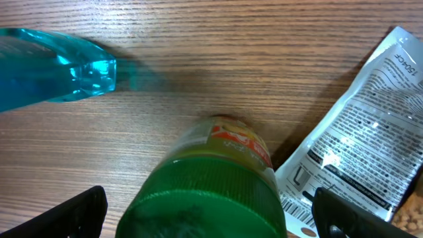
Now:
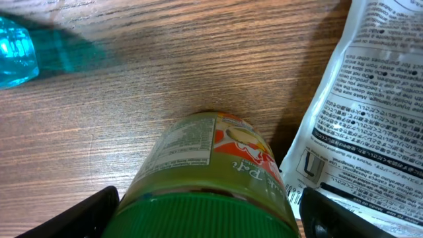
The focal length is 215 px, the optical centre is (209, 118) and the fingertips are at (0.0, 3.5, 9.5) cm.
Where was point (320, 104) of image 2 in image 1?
[319, 133]
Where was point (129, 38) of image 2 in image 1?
[184, 75]
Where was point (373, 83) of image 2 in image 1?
[360, 127]
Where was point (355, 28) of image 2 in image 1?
[358, 87]
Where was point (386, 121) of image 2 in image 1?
[361, 155]
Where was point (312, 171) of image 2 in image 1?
[299, 181]
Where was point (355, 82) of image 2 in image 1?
[348, 123]
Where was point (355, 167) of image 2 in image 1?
[332, 184]
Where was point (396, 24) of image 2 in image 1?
[385, 92]
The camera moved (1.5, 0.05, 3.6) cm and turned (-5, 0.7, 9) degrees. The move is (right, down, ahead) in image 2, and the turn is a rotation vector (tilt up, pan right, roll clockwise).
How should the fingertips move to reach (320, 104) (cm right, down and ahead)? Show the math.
In image 1: (319, 133)
Lens distortion: small
Corrected for the turn = (319, 133) rotated by (5, -0.7, -9) degrees = (315, 97)
Disparity in y = 97 - 104 = -7 px, too small to triangulate
Depth by eye ≈ 9.4 cm
Right of the camera = (x - centre x) * depth / focal length = (320 - 209) * 9.4 / 215 = 4.9 cm
Down from the camera = (y - centre y) * depth / focal length = (104 - 118) * 9.4 / 215 = -0.6 cm
From the fingertips = (right, down, depth) - fingertips = (4.9, -0.6, 9.4) - (0.0, 3.5, 9.5) = (4.9, -4.1, -0.1) cm
Between the fingers? no
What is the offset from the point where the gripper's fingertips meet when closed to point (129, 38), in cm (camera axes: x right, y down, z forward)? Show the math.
In image 1: (184, 75)
Lens distortion: small
Corrected for the turn = (184, 75) rotated by (5, -0.7, -9) degrees = (173, 60)
Disparity in x = 173 - 129 = 44 px
Pixels from centre = 173 - 209 = -36 px
Depth = (focal length * move right - pixels from centre * move ahead) / disparity = (215 * 1.5 - (-36) * 3.6) / 44 = (322.5 - (-129.6)) / 44 = 452.1 / 44 = 10.3 cm
Right of the camera = (x - centre x) * depth / focal length = (129 - 209) * 10.3 / 215 = -3.8 cm
Down from the camera = (y - centre y) * depth / focal length = (38 - 118) * 10.3 / 215 = -3.8 cm
From the fingertips = (right, down, depth) - fingertips = (-3.8, -3.8, 10.3) - (0.0, 3.5, 9.5) = (-3.8, -7.3, 0.8) cm
Between the fingers? no
